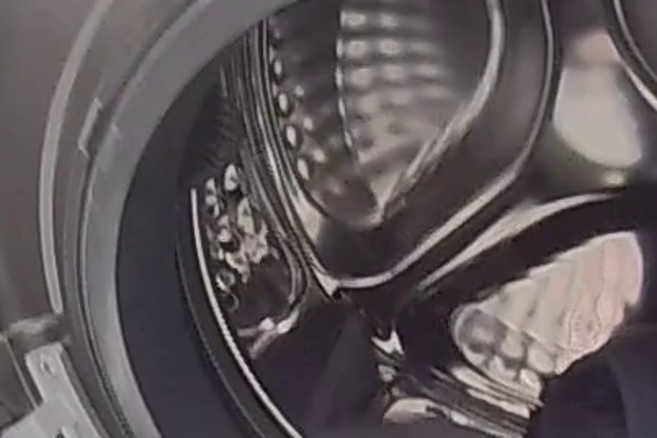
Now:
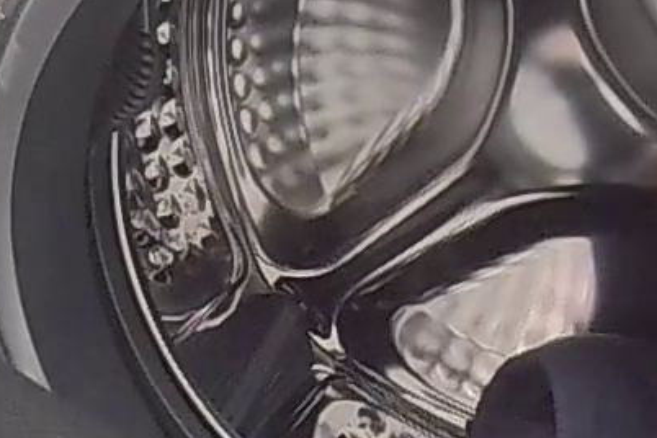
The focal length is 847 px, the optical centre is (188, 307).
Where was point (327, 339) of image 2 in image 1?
[388, 341]
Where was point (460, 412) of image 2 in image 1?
[522, 403]
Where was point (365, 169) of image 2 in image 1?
[415, 181]
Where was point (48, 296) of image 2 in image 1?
[145, 339]
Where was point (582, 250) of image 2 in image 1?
[629, 243]
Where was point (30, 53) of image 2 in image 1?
[129, 137]
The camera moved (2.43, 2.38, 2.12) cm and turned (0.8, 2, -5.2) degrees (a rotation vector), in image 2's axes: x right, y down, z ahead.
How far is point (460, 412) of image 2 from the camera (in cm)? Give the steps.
Same point in image 1: (522, 403)
Lens distortion: too large to triangulate
Depth by eye ≈ 56.1 cm
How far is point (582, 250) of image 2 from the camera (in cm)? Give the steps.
Same point in image 1: (629, 243)
Lens distortion: too large to triangulate
Depth by eye ≈ 46.7 cm
